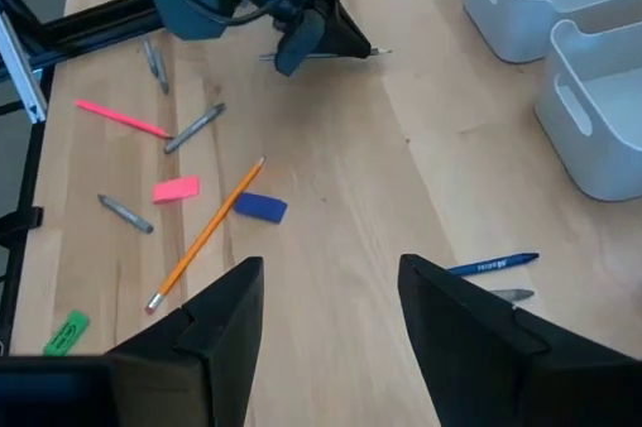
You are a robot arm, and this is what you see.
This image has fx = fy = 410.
How far is the pencil near (x=226, y=206) from the end of the gripper fingers? Use a full sentence.
The gap from the gripper tips to the pencil near (x=226, y=206) is around 0.305 m.
hey which is nearer the gripper tips, the blue pen or the pale grey-white rectangular plastic bin near (x=616, y=94)? Use a full sentence.
Of the blue pen and the pale grey-white rectangular plastic bin near (x=616, y=94), the manipulator's fingertips sit nearer to the blue pen.
Estimate the straight-line distance from the gripper tips to the grey crayon near (x=108, y=201). Use a full sentence.
Measured at the fingertips, my distance to the grey crayon near (x=108, y=201) is 0.392 m.
